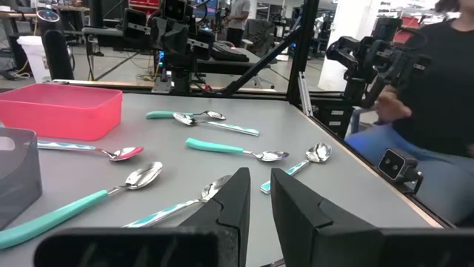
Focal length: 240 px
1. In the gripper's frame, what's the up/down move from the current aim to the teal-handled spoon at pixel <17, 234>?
Jog 0.121 m down.
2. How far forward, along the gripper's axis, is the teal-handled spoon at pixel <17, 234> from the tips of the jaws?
Something like 0.095 m.
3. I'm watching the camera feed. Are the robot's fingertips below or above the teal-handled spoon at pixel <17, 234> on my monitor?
The robot's fingertips appear above the teal-handled spoon at pixel <17, 234> in the photo.
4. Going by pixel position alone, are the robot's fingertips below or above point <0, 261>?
In the photo, the robot's fingertips are above point <0, 261>.
